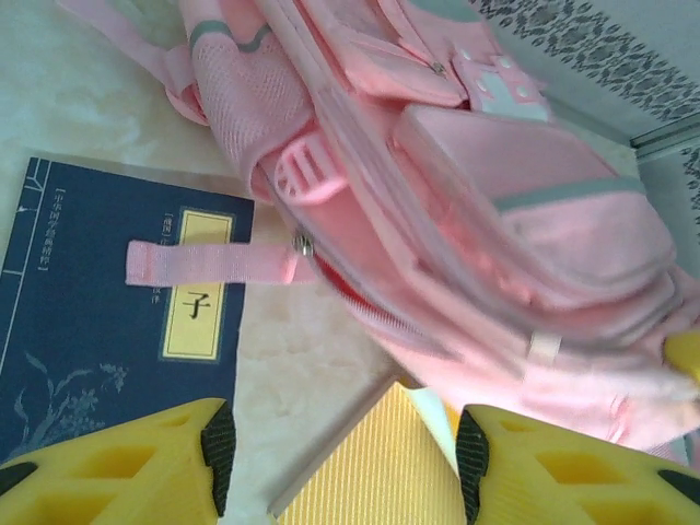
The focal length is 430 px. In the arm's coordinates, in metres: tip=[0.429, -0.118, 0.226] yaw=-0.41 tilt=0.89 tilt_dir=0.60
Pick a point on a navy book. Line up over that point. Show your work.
Navy book: at (98, 328)
Spot straight below the gripper: (164, 394)
Error right in the picture ≈ -0.038 m
Error up in the picture ≈ 0.036 m
Picture right, in the arm's axes = (cos(yaw), sin(yaw)) = (cos(-0.41), sin(-0.41)) = (0.917, -0.399)
Picture up, in the arm's axes = (-sin(yaw), cos(yaw)) = (0.399, 0.917)
Move = error right · picture right + error up · picture up = -0.038 · (0.917, -0.399) + 0.036 · (0.399, 0.917) = (-0.020, 0.048) m
New position = tip + move = (0.429, -0.118) + (-0.020, 0.048) = (0.409, -0.070) m
Length of the move = √((-0.020)² + 0.048²) = 0.052 m
Lined up to begin with (within 0.02 m)? 0.052 ≥ 0.02, so no
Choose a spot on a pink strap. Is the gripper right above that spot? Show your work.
Pink strap: at (208, 263)
Spot straight below the gripper: (164, 394)
Error right in the picture ≈ 0.016 m
Error up in the picture ≈ 0.080 m
Picture right, in the arm's axes = (cos(yaw), sin(yaw)) = (cos(-0.41), sin(-0.41)) = (0.917, -0.399)
Picture up, in the arm's axes = (-sin(yaw), cos(yaw)) = (0.399, 0.917)
Move = error right · picture right + error up · picture up = 0.016 · (0.917, -0.399) + 0.080 · (0.399, 0.917) = (0.047, 0.067) m
New position = tip + move = (0.429, -0.118) + (0.047, 0.067) = (0.476, -0.051) m
Length of the move = √(0.047² + 0.067²) = 0.082 m
Lined up (within 0.02 m)? 0.082 ≥ 0.02, so no
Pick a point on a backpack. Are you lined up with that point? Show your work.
Backpack: at (481, 208)
Spot straight below the gripper: (164, 394)
Error right in the picture ≈ 0.105 m
Error up in the picture ≈ 0.089 m
Picture right, in the arm's axes = (cos(yaw), sin(yaw)) = (cos(-0.41), sin(-0.41)) = (0.917, -0.399)
Picture up, in the arm's axes = (-sin(yaw), cos(yaw)) = (0.399, 0.917)
Move = error right · picture right + error up · picture up = 0.105 · (0.917, -0.399) + 0.089 · (0.399, 0.917) = (0.132, 0.040) m
New position = tip + move = (0.429, -0.118) + (0.132, 0.040) = (0.561, -0.078) m
Length of the move = √(0.132² + 0.040²) = 0.138 m
Lined up (within 0.02 m)? 0.138 ≥ 0.02, so no
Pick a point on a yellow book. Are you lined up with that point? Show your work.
Yellow book: at (383, 476)
Spot straight below the gripper: (164, 394)
Error right in the picture ≈ 0.164 m
Error up in the picture ≈ -0.062 m
Picture right, in the arm's axes = (cos(yaw), sin(yaw)) = (cos(-0.41), sin(-0.41)) = (0.917, -0.399)
Picture up, in the arm's axes = (-sin(yaw), cos(yaw)) = (0.399, 0.917)
Move = error right · picture right + error up · picture up = 0.164 · (0.917, -0.399) + (-0.062) · (0.399, 0.917) = (0.126, -0.122) m
New position = tip + move = (0.429, -0.118) + (0.126, -0.122) = (0.555, -0.240) m
Length of the move = √(0.126² + (-0.122)²) = 0.175 m
Lined up (within 0.02 m)? 0.175 ≥ 0.02, so no
